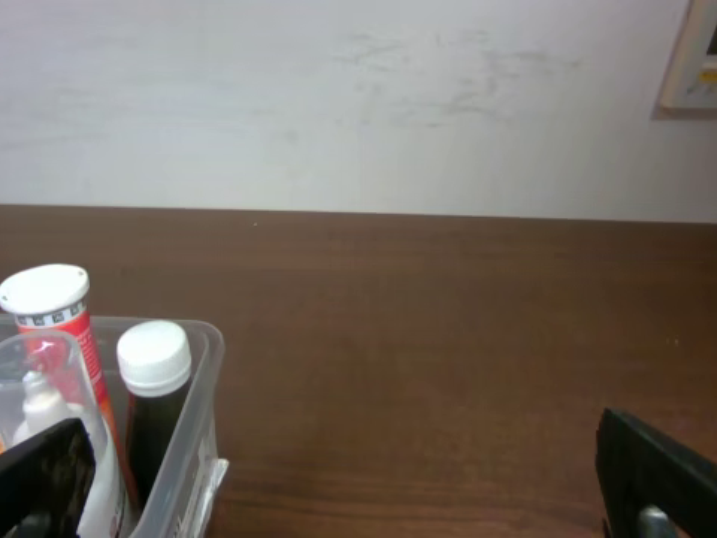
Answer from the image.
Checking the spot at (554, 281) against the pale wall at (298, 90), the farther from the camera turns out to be the pale wall at (298, 90).
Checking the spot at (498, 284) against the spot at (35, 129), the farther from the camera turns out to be the spot at (35, 129).
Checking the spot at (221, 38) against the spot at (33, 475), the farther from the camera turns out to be the spot at (221, 38).
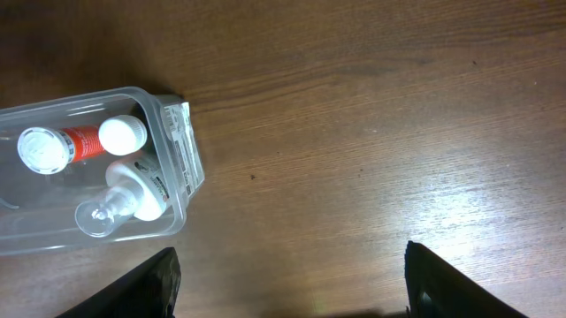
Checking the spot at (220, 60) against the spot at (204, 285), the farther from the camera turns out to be the spot at (204, 285).
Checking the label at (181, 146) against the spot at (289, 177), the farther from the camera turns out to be the spot at (289, 177).
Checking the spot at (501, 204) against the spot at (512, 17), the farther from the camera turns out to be the spot at (501, 204).
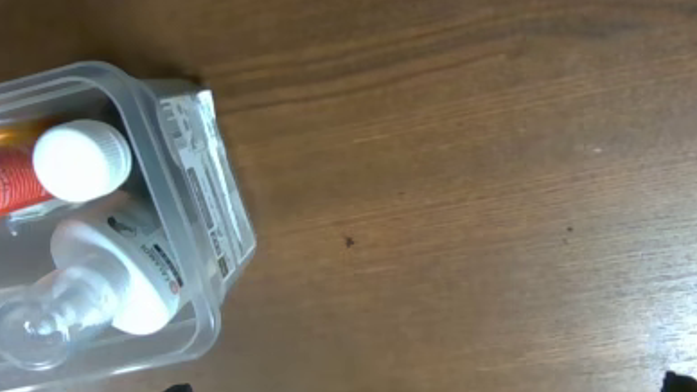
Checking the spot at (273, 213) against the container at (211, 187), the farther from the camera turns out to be the spot at (273, 213).
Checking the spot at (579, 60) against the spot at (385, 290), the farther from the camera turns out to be the spot at (385, 290).
